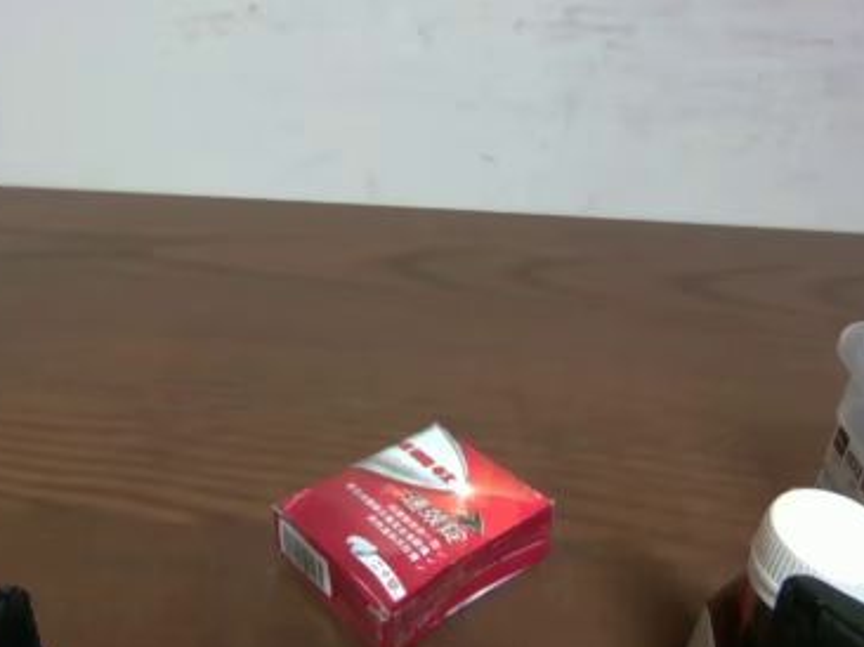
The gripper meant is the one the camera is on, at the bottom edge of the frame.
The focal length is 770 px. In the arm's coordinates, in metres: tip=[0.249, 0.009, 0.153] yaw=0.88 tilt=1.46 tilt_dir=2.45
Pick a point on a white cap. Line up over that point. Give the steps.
White cap: at (822, 537)
Going straight down, the gripper lands: below the image
Offset right in the image ~ 0.108 m
Offset up in the image ~ 0.069 m
Image right, in the arm's axes = (cos(yaw), sin(yaw)) = (cos(0.88), sin(0.88)) = (0.637, 0.771)
Image up, in the arm's axes = (-sin(yaw), cos(yaw)) = (-0.771, 0.637)
Move = offset right * image right + offset up * image up = 0.108 * (0.637, 0.771) + 0.069 * (-0.771, 0.637) = (0.016, 0.127) m
New position = tip + move = (0.249, 0.009) + (0.016, 0.127) = (0.265, 0.136) m
Distance to move = sqrt(0.016**2 + 0.127**2) = 0.128 m
Lined up already (within 0.02 m)? 0.128 >= 0.02, so no
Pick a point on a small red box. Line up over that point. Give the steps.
Small red box: at (419, 527)
Going straight down, the gripper lands: below the image
Offset right in the image ~ 0.018 m
Offset up in the image ~ 0.140 m
Image right, in the arm's axes = (cos(yaw), sin(yaw)) = (cos(0.88), sin(0.88)) = (0.637, 0.771)
Image up, in the arm's axes = (-sin(yaw), cos(yaw)) = (-0.771, 0.637)
Move = offset right * image right + offset up * image up = 0.018 * (0.637, 0.771) + 0.140 * (-0.771, 0.637) = (-0.096, 0.103) m
New position = tip + move = (0.249, 0.009) + (-0.096, 0.103) = (0.153, 0.112) m
Distance to move = sqrt((-0.096)**2 + 0.103**2) = 0.141 m
Lined up already (within 0.02 m)? 0.141 >= 0.02, so no
